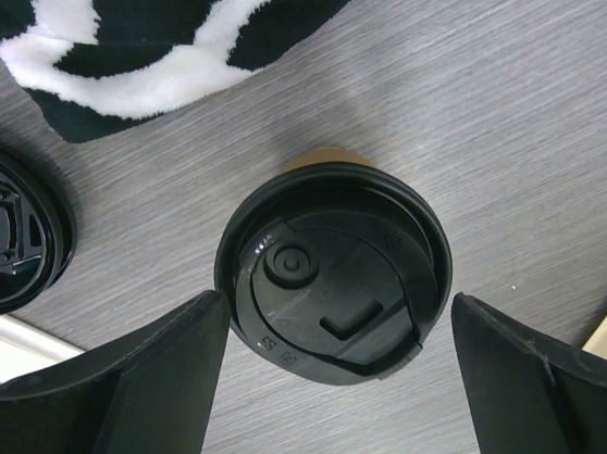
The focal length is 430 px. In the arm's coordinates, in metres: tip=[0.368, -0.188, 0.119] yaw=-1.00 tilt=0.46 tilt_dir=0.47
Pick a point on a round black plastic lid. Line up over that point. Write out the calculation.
Round black plastic lid: pixel (334, 259)
Spot straight below the gripper: (339, 302)
Gap right in the picture ≈ -0.002 m
Gap up in the picture ≈ 0.018 m
Picture right, in the arm's axes = (cos(yaw), sin(yaw)) = (cos(-1.00), sin(-1.00)) = (0.540, -0.841)
Picture up, in the arm's axes = (-sin(yaw), cos(yaw)) = (0.841, 0.540)
Move = gap right * picture right + gap up * picture up = -0.002 * (0.540, -0.841) + 0.018 * (0.841, 0.540) = (0.014, 0.011) m
Target = tip + move = (0.368, -0.188) + (0.014, 0.011) = (0.382, -0.177) m
Length of the move = sqrt(0.014^2 + 0.011^2) = 0.018 m
Lined up before moving (within 0.02 m)? 0.018 < 0.02, so yes
